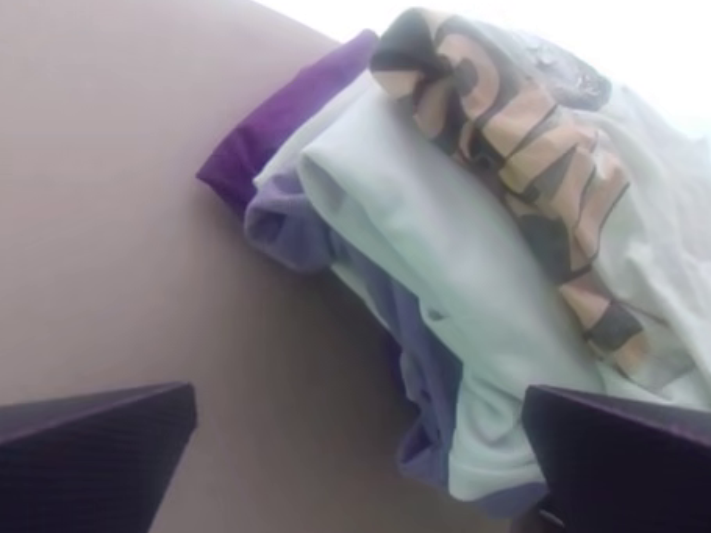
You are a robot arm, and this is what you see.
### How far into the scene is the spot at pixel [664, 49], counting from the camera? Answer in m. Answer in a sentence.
In camera coordinates, the spot at pixel [664, 49] has a depth of 0.567 m.

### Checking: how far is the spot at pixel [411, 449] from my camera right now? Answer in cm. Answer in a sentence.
The z-distance from the camera to the spot at pixel [411, 449] is 29.6 cm.

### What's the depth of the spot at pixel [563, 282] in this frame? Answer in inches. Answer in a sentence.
The spot at pixel [563, 282] sits 9.1 in from the camera.

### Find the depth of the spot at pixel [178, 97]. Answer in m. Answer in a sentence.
Seen from the camera, the spot at pixel [178, 97] lies at a depth of 0.347 m.

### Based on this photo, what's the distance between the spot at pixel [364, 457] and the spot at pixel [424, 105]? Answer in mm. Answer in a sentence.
The estimated distance from the spot at pixel [424, 105] to the spot at pixel [364, 457] is 224 mm.

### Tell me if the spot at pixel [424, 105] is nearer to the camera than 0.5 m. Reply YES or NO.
YES

